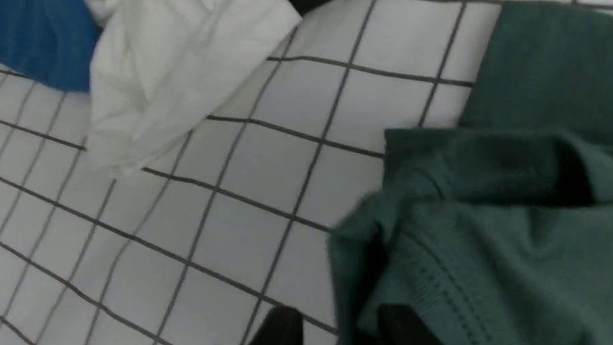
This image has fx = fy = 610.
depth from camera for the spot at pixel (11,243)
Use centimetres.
Approximately 42.7cm.
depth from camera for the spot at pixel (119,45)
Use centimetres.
Approximately 38.1cm.
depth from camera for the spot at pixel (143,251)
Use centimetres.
Approximately 34.1cm.
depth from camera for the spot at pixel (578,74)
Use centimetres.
Approximately 23.0cm.
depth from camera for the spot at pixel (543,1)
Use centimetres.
Approximately 25.7cm.
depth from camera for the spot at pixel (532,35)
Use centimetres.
Approximately 24.8cm.
